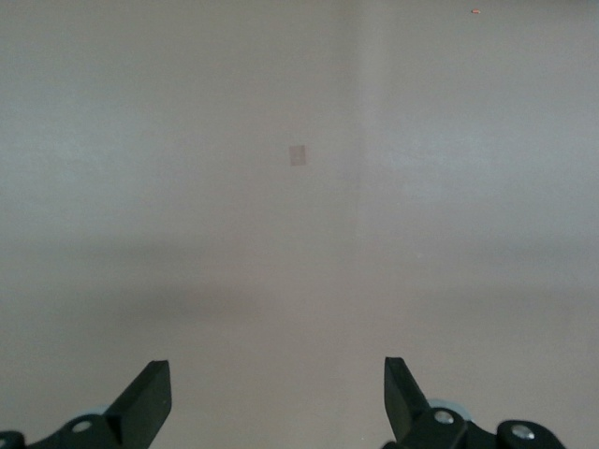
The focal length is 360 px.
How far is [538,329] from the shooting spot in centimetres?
58.9

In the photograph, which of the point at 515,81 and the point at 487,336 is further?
the point at 487,336

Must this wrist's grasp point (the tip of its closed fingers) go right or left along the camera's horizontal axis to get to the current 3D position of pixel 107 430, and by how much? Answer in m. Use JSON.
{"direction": "left", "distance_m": 0.047}

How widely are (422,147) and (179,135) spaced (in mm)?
368

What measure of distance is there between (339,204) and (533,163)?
310 mm

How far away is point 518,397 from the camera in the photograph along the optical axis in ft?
1.965

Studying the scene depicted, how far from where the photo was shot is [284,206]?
1.821 feet

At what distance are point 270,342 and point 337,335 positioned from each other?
4.25 inches

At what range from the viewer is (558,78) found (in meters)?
0.551

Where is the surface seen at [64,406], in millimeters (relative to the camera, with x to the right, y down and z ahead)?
(-381, 285, 575)

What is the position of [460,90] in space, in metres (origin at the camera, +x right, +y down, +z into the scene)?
(0.241, -0.210, 0.547)

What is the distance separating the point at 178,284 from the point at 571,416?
685 millimetres

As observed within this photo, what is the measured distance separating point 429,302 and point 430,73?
35.4cm

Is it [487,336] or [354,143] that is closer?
[354,143]

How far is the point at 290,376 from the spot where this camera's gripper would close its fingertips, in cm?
45.4

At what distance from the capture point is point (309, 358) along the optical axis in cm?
58.1

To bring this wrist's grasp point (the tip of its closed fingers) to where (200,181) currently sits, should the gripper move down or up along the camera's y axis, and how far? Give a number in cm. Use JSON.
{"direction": "up", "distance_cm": 13.3}

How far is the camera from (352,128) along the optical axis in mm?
547

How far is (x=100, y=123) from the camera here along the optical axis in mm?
535

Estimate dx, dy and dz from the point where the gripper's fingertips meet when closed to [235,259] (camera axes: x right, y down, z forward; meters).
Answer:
(-0.093, -0.014, 0.397)

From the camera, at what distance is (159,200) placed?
549 millimetres

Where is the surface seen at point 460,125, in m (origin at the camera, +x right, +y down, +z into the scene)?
(0.243, -0.157, 0.552)

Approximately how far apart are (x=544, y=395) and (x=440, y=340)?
0.675 feet

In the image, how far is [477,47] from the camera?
54.2cm
